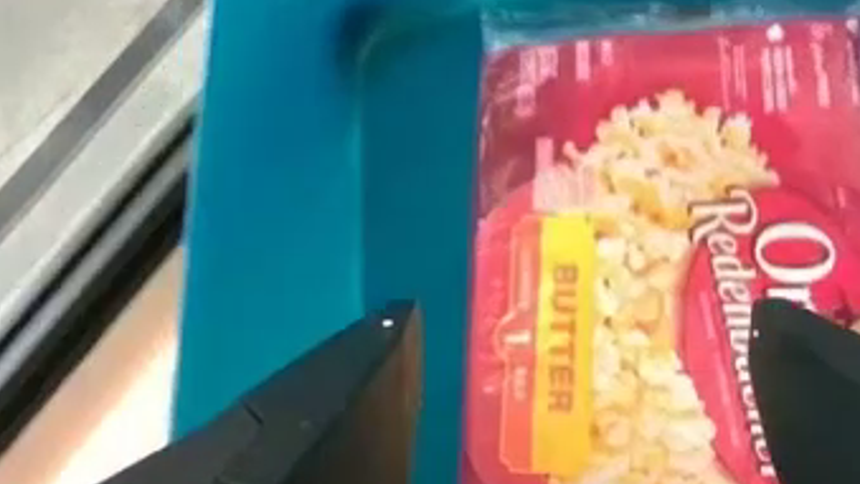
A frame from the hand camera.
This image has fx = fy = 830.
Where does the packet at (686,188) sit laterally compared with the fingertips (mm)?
I'd say 31 millimeters to the right.

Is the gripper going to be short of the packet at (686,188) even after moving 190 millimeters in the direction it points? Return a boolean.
False

